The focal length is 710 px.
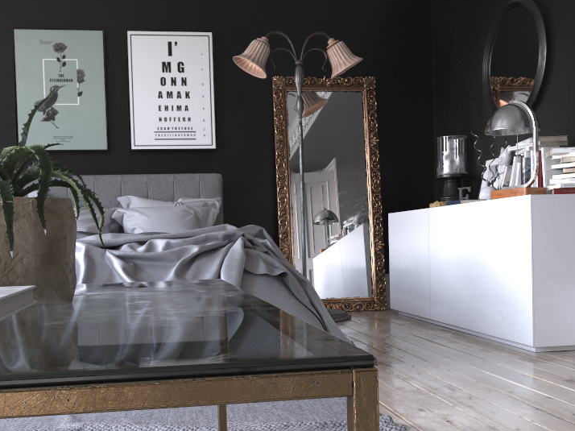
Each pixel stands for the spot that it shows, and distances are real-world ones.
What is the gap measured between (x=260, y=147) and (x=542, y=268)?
330cm

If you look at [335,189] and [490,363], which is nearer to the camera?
[490,363]

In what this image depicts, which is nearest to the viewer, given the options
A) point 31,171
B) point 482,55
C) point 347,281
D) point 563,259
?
point 31,171

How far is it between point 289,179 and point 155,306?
17.9ft

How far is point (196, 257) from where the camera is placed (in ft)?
12.7

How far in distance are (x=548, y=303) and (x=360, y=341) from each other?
122cm

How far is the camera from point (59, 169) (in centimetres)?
129

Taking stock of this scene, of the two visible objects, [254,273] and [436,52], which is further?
[436,52]

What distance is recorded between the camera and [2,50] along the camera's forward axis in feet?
20.6

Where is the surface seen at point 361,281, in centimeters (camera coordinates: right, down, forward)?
(69, 61, 662)

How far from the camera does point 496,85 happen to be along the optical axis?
5.69 metres

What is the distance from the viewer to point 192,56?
21.5 feet

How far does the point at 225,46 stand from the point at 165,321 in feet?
19.6

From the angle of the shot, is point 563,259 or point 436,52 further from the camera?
point 436,52

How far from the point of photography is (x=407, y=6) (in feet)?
23.0

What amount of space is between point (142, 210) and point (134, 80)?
1314 millimetres

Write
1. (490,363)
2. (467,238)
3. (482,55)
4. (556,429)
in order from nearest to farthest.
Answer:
(556,429)
(490,363)
(467,238)
(482,55)

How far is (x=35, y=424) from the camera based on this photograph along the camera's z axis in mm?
2602

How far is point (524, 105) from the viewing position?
4.32 meters

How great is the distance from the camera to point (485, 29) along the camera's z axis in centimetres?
594

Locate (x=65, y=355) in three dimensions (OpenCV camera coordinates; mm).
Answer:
(-212, 133, 668)

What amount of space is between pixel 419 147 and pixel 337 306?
175 cm

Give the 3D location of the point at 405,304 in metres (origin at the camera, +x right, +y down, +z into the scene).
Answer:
(0.98, 0.74, 5.93)
